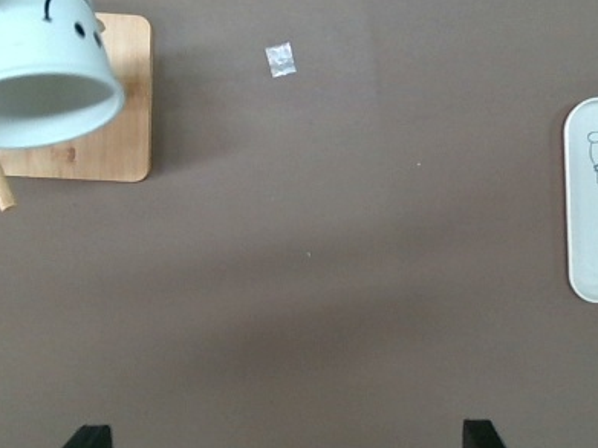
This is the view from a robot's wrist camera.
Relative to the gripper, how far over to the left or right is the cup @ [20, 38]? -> Left: 135mm
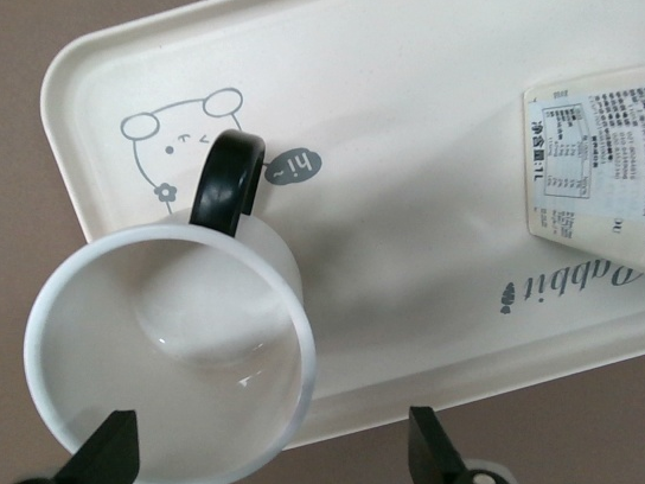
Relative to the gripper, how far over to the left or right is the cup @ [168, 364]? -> Left: 52mm
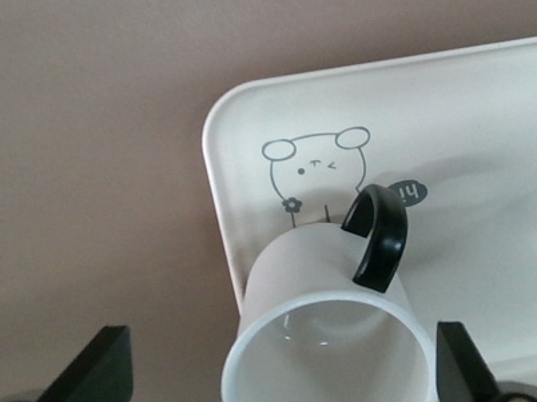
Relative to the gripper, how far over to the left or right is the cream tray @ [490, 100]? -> Right: 105mm
